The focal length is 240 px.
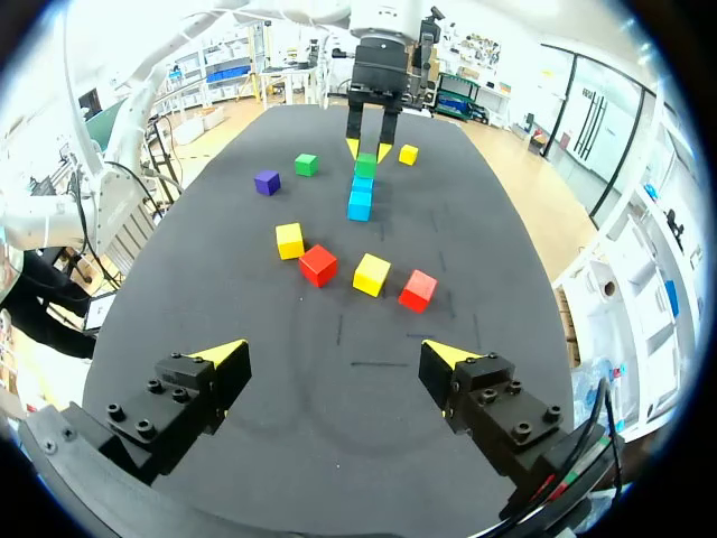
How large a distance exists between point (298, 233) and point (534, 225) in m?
2.165

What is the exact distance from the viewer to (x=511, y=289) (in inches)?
10.77

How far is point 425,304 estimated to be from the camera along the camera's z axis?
23.6cm

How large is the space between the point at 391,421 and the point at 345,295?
14.6 centimetres

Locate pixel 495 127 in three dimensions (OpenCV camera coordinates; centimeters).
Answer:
(292.4, -256.0, 328.2)

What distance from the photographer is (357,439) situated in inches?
6.68

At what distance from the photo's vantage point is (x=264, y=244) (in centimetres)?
30.3

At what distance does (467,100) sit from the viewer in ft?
9.843

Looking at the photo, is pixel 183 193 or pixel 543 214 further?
pixel 543 214

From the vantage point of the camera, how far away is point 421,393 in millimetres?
197

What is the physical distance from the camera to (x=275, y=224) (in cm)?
32.6

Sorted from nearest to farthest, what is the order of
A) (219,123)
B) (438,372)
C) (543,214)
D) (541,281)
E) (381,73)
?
(438,372)
(381,73)
(541,281)
(543,214)
(219,123)

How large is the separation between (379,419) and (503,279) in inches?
9.96

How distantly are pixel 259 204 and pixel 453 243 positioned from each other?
302mm

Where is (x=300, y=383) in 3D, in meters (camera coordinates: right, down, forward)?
(-0.040, 0.117, 0.202)

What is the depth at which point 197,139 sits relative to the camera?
230.6 centimetres

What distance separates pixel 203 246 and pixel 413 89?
9.029ft

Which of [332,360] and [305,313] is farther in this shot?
[305,313]

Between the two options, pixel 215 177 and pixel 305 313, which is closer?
pixel 305 313

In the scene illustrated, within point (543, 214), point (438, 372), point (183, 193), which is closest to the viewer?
point (438, 372)

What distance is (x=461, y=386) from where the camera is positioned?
0.065 meters

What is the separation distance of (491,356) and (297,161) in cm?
40.2

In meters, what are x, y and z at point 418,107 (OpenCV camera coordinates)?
(0.835, -1.702, 2.116)
